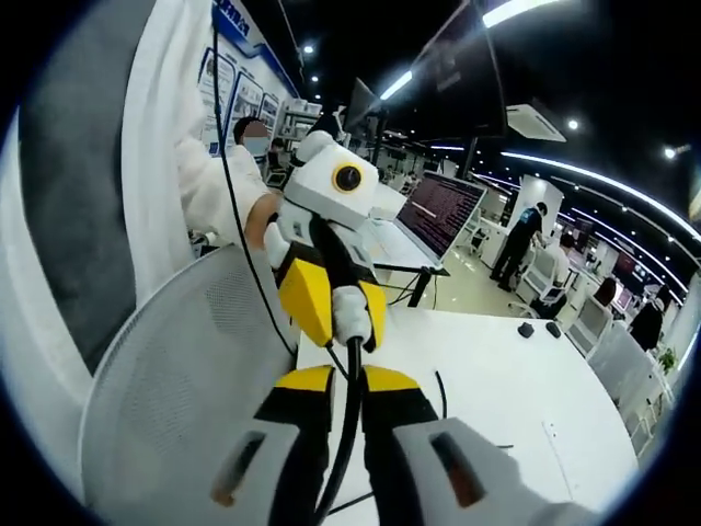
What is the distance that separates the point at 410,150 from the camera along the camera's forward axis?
4.696 meters

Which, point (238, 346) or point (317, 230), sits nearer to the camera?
point (317, 230)

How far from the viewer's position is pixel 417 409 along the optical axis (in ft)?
0.215

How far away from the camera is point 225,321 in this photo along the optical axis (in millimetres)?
250

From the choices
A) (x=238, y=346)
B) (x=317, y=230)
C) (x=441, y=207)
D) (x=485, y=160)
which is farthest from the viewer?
(x=485, y=160)

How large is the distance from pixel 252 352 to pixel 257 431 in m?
0.281

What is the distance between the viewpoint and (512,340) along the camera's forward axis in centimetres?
60.4

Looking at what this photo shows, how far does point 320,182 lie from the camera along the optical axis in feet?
0.614

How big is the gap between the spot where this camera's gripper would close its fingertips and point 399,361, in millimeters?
382

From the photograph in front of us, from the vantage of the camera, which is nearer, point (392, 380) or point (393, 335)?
point (392, 380)

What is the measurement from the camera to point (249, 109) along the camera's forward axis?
215.2 cm

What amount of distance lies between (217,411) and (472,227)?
461.0 centimetres

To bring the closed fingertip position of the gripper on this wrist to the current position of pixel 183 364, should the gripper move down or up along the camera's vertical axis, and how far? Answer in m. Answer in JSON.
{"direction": "down", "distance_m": 0.039}

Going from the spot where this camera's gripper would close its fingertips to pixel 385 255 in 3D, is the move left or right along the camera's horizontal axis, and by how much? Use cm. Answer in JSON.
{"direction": "right", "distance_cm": 8.3}

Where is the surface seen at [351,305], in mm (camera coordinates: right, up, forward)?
(0, -22, 122)

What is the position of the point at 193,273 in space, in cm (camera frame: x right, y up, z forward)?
(-17.0, -1.0, 20.8)

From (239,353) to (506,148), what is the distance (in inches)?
231.69

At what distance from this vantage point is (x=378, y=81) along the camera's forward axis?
10.563ft

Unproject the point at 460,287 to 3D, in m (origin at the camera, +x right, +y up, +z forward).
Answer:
(1.376, -0.293, 2.645)

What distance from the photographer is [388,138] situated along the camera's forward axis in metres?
4.627

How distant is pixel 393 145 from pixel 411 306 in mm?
4911

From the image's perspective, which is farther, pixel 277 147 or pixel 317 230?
pixel 277 147

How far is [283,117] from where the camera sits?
3.516 m

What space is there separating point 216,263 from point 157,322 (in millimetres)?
111

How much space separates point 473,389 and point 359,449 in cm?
29.9

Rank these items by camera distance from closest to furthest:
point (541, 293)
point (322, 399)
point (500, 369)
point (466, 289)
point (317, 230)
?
point (322, 399), point (317, 230), point (500, 369), point (541, 293), point (466, 289)

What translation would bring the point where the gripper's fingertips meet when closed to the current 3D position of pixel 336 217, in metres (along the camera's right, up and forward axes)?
(-0.017, 0.105, 0.084)
